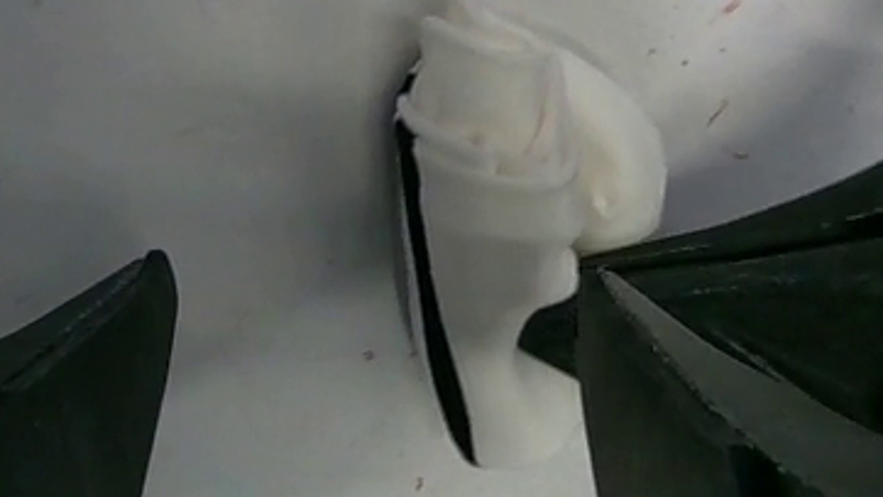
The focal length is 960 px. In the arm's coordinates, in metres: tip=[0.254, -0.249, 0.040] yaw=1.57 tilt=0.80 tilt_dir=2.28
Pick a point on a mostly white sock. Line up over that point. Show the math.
Mostly white sock: at (532, 165)
Where the gripper would land: (274, 218)
Error right in the picture ≈ 0.037 m
Error up in the picture ≈ 0.010 m
Picture right, in the arm's axes = (cos(yaw), sin(yaw)) = (cos(1.57), sin(1.57)) = (0.001, 1.000)
Picture up, in the arm's axes = (-sin(yaw), cos(yaw)) = (-1.000, 0.001)
Move = error right × picture right + error up × picture up = 0.037 × (0.001, 1.000) + 0.010 × (-1.000, 0.001) = (-0.010, 0.037) m
Goal = tip + move = (0.254, -0.249) + (-0.010, 0.037) = (0.244, -0.212) m
Distance to move = √((-0.010)² + 0.037²) = 0.038 m
Lined up before the move (within 0.02 m)? 0.038 ≥ 0.02, so no
